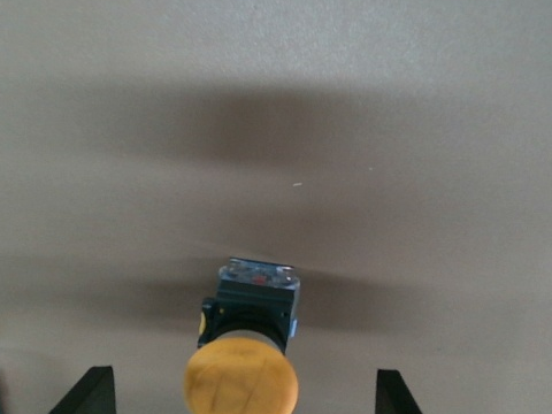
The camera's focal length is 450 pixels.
Point <75, 395> is less than 200 mm from camera, true?
Yep

How far does point <360, 122> lie from the point of view of this shot in millimetres? No need to be exact.
195

How much more remote from the camera is point <357, 399> than point <240, 281> in millimetres? No need to be exact.
42

Say the depth of point <267, 125>. Use millimetres. No need to be exact.
196

How far is point <411, 321> from me, looking through this camera in millimetres? No need to be exact.
220

What is the Euclidean distance between point <267, 125> and point <232, 265> in millimetres? No need to be exact.
66

